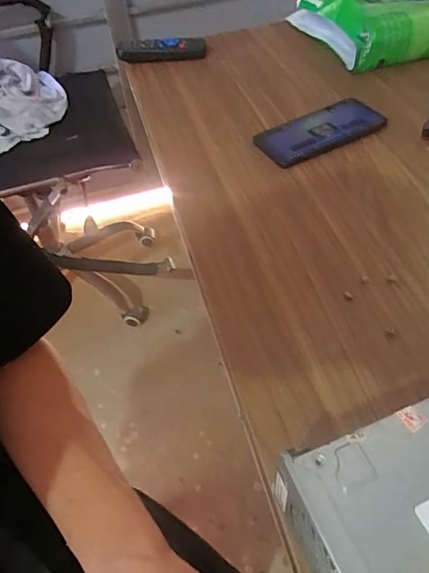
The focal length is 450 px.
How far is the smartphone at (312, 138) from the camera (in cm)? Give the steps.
Edge pixels: (265, 154), (375, 110)
Actual size across the view ≈ 15.1 cm
Size in the image = √((375 − 265)² + (154 − 110)²) = 118 px
Depth = focal length × actual size ÷ size in the image = 450 × 15.1 ÷ 118 = 57.6 cm
